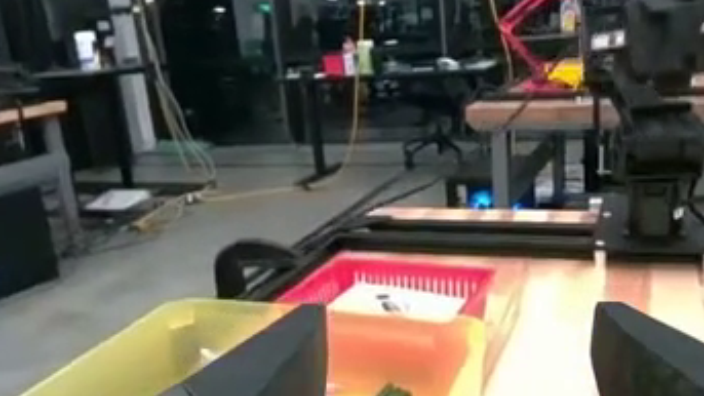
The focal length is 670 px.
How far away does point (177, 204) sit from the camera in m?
4.677

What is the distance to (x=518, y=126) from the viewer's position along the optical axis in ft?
6.433

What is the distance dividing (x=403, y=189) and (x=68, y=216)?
197.7cm

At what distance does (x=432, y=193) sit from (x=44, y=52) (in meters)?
2.490

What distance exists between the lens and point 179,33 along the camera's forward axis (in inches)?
218.79

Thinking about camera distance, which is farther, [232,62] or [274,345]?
[232,62]

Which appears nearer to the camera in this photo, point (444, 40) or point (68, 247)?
point (68, 247)

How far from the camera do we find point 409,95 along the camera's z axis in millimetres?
4644

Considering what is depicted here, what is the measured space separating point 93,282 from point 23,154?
872 millimetres

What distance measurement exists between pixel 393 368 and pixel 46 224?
3357 mm

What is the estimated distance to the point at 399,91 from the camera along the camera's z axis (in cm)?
471.0

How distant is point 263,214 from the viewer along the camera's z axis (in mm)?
4267

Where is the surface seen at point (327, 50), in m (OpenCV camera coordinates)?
(-0.175, -1.119, 5.115)

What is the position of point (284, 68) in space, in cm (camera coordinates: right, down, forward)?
(-51.5, -100.4, 527.0)

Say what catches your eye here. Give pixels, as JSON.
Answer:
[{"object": "yellow bin", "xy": [154, 380]}]

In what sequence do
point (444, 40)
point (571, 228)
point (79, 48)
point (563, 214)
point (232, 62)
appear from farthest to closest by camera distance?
point (232, 62) > point (444, 40) > point (79, 48) > point (563, 214) > point (571, 228)

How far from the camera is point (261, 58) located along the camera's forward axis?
5.426 meters

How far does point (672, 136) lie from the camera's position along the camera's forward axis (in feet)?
2.100
